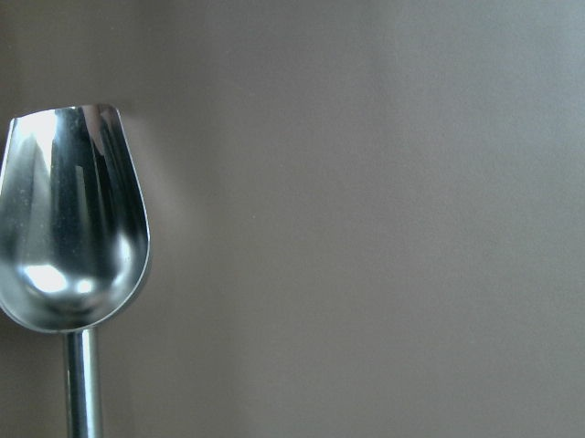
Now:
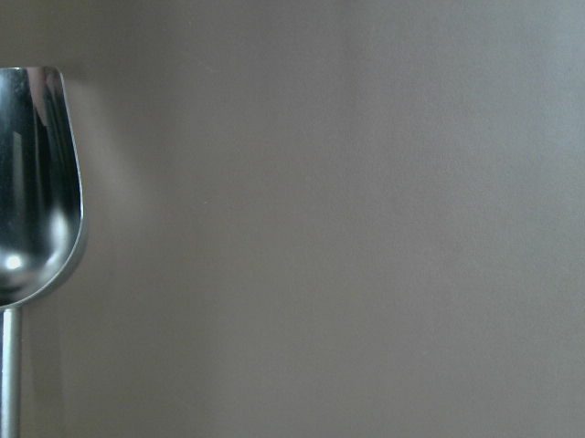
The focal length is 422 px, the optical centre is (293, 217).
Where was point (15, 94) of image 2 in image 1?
[70, 131]
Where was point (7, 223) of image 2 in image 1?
[76, 250]
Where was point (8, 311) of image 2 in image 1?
[86, 332]
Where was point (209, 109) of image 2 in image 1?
[251, 129]
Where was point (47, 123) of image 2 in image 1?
[104, 154]
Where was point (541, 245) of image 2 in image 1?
[573, 231]
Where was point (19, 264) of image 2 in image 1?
[89, 287]
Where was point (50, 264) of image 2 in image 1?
[118, 285]
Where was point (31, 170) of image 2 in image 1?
[94, 199]
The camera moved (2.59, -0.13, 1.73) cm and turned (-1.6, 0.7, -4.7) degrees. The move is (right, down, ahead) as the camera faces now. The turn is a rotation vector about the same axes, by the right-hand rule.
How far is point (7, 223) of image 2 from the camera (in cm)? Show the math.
Match in image 1: (76, 250)
Lens distortion: small
With the camera's turn undone = (76, 250) rotated by (1.6, -0.7, 4.7) degrees = (68, 220)
Parallax in x = 68 - 7 = 61 px
Pixels from centre = 68 - 293 = -225 px
Depth = (focal length * move right - pixels from centre * move ahead) / parallax = (422 * 2.59 - (-225) * 1.73) / 61 = (1092.98 - (-389.25)) / 61 = 1482.23 / 61 = 24.3 cm
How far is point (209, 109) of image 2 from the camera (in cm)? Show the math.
Match in image 1: (251, 129)
Lens distortion: small
With the camera's turn undone = (251, 129) rotated by (1.6, -0.7, 4.7) degrees = (253, 113)
Parallax in x = 253 - 209 = 44 px
Pixels from centre = 253 - 293 = -40 px
Depth = (focal length * move right - pixels from centre * move ahead) / parallax = (422 * 2.59 - (-40) * 1.73) / 44 = (1092.98 - (-69.2)) / 44 = 1162.18 / 44 = 26.4 cm
